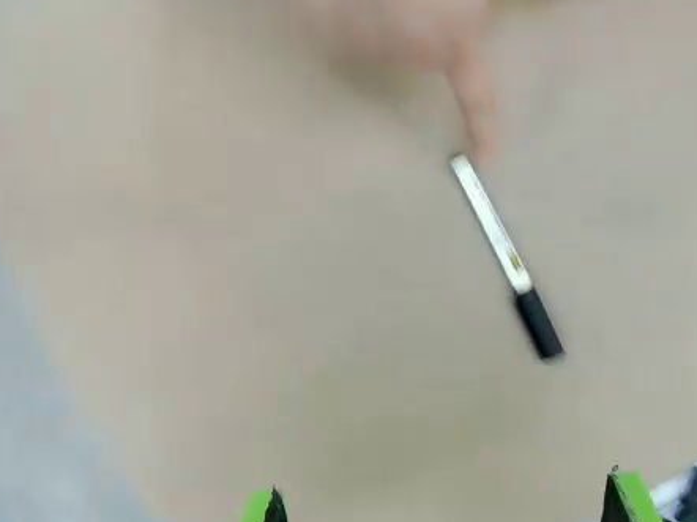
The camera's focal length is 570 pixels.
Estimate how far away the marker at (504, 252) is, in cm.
34.5
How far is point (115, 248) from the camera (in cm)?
34.2
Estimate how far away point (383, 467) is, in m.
0.36
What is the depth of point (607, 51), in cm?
32.2
